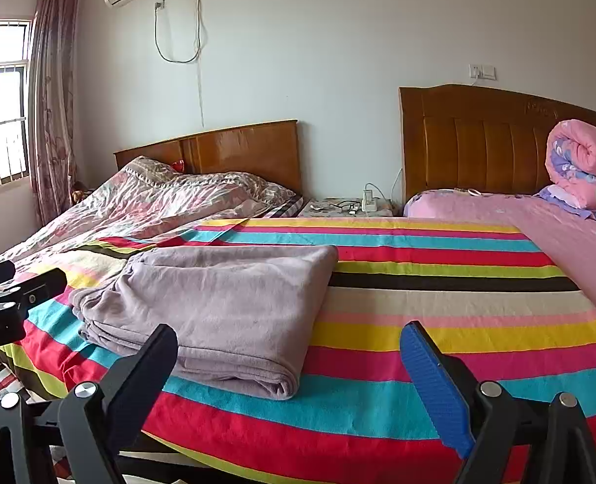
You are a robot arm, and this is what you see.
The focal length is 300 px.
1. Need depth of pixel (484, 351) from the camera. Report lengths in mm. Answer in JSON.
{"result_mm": 281}
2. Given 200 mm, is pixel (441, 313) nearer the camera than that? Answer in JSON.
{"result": false}
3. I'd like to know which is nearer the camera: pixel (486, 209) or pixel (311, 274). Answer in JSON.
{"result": "pixel (311, 274)"}
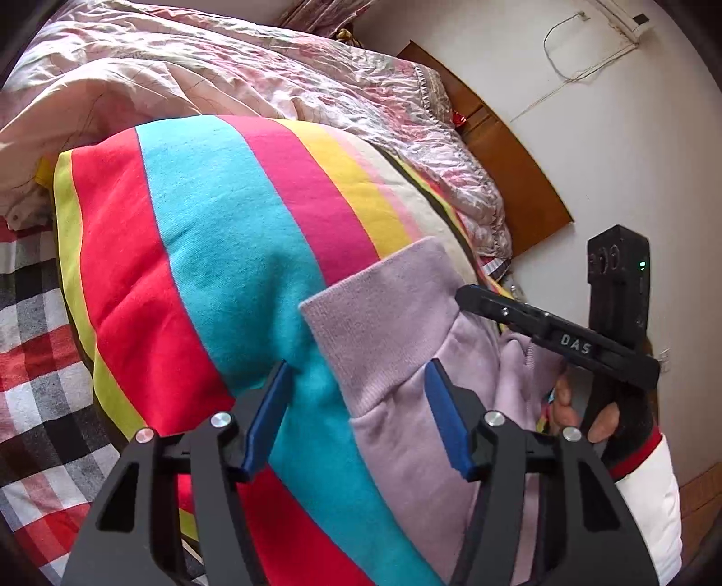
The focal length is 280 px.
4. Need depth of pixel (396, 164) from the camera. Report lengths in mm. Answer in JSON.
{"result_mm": 295}
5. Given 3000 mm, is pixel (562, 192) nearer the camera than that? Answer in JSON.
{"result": true}
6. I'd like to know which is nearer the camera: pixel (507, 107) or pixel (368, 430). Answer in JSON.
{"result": "pixel (368, 430)"}
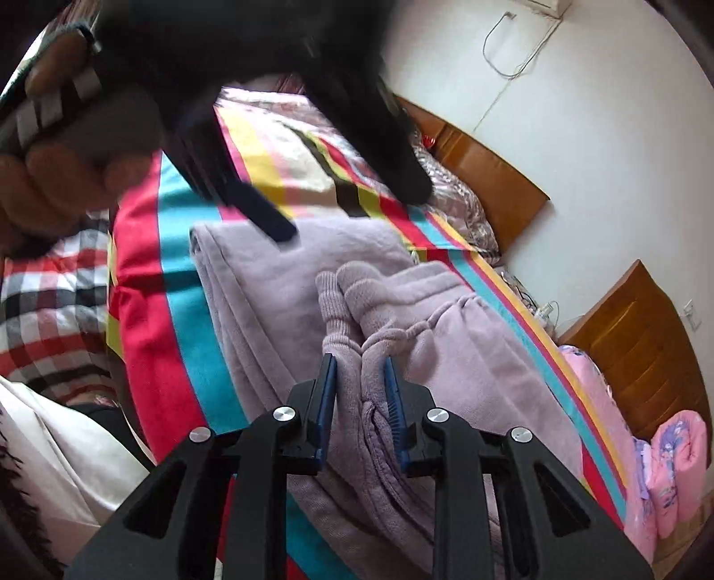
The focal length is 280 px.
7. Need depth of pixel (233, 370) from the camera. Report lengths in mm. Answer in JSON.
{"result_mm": 147}
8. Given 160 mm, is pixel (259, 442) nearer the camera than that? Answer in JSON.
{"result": true}
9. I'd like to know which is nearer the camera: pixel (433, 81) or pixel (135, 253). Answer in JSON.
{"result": "pixel (135, 253)"}
